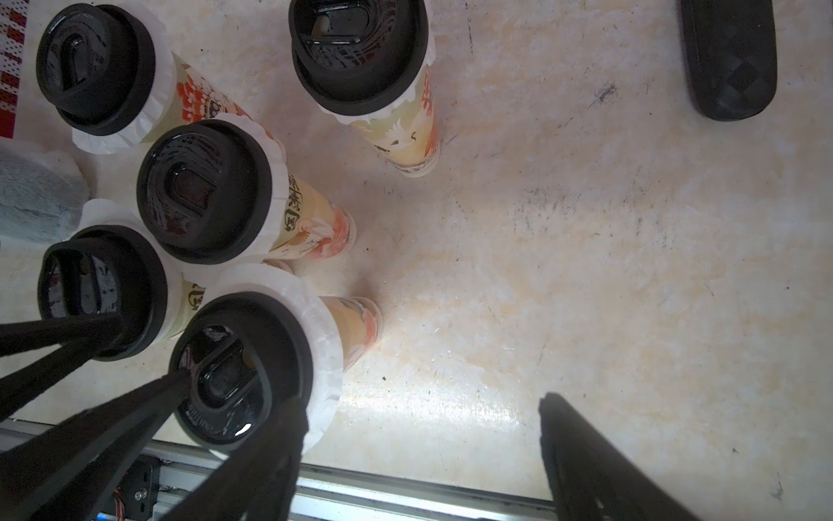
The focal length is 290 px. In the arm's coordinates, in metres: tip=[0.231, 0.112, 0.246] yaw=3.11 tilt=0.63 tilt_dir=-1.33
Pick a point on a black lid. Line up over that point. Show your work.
Black lid: pixel (204, 185)
Spot straight below the gripper: (463, 337)
Error right in the picture ≈ -0.146 m
Error up in the picture ≈ 0.101 m
Picture right, in the arm's axes = (cos(yaw), sin(yaw)) = (cos(3.11), sin(3.11)) = (-1.000, 0.032)
Picture up, in the arm's axes = (-sin(yaw), cos(yaw)) = (-0.032, -1.000)
Move = error right · picture right + error up · picture up = -0.146 · (-1.000, 0.032) + 0.101 · (-0.032, -1.000) = (0.143, -0.106) m
Target = tip + move = (0.231, 0.112) + (0.143, -0.106) = (0.374, 0.006) m
Length of the move = √(0.143² + (-0.106)²) = 0.178 m
Lined up before the move (within 0.02 m)? 0.178 ≥ 0.02, so no
